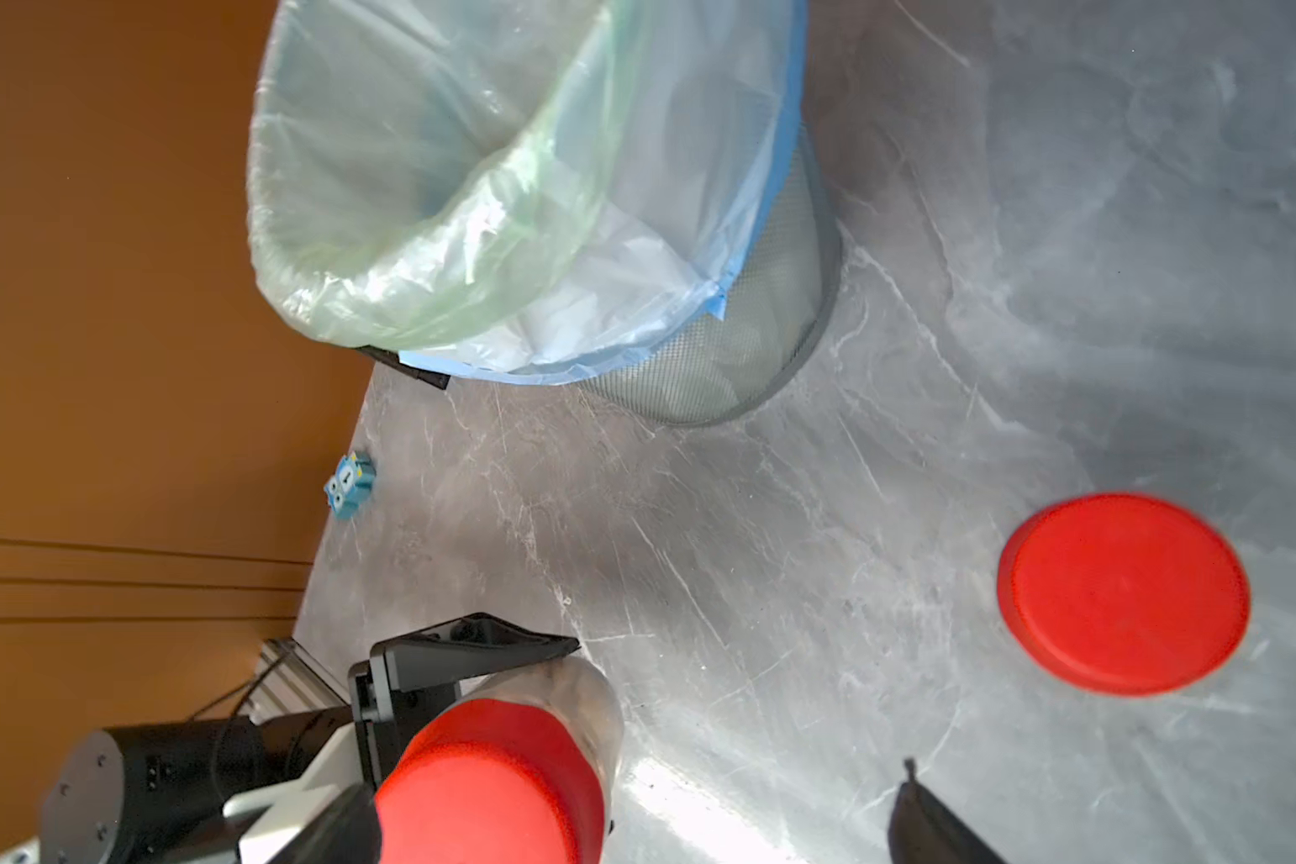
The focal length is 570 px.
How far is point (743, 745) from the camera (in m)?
0.392
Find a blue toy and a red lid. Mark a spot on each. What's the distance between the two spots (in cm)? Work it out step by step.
Blue toy: pixel (351, 481), depth ~ 66.9 cm
Red lid: pixel (1124, 593), depth ~ 19.7 cm
Offset in the image plane ~ 50.8 cm
Depth offset = 66.9 - 19.7 = 47.2 cm
Straight-line distance = sqrt(offset in the image plane**2 + depth offset**2) = sqrt(50.8**2 + 47.2**2) = 69.3 cm
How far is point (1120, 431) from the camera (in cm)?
31.0
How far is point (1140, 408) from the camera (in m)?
0.307
